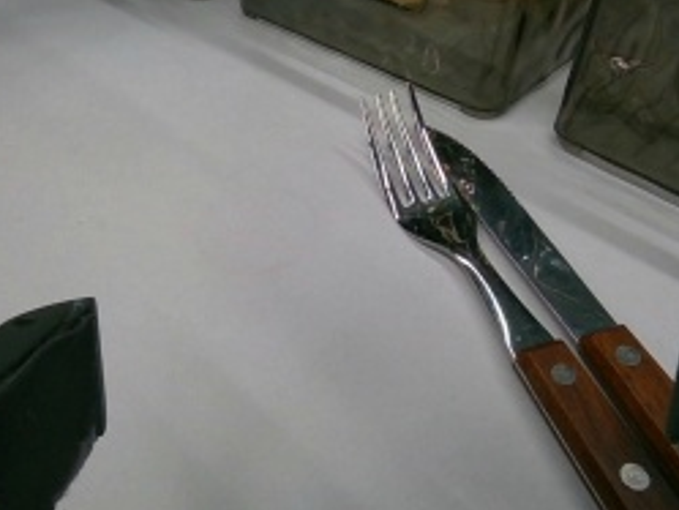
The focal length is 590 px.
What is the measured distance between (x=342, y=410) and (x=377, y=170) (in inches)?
3.70

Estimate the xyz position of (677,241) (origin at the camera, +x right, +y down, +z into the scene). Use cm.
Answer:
(10.2, -0.4, 18.2)

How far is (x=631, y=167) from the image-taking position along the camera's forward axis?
19.8 centimetres

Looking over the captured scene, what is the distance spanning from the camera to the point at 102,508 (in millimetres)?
129

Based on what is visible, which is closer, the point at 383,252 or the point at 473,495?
the point at 473,495

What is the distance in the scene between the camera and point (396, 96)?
240 millimetres

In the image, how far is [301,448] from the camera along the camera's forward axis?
5.44 inches

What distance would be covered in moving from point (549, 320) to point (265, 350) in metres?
0.08

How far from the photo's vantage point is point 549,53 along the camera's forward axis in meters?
0.23

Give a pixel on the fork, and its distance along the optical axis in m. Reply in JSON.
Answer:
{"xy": [443, 216], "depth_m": 0.187}

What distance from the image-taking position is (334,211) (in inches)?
7.65

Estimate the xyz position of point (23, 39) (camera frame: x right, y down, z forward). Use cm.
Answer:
(-15.4, -10.5, 28.6)

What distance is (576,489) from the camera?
0.426 feet

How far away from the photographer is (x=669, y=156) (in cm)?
18.7

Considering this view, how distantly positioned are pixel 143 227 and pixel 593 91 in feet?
0.50

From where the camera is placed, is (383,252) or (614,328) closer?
(614,328)

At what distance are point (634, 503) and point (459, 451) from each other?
37mm

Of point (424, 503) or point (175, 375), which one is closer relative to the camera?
point (424, 503)
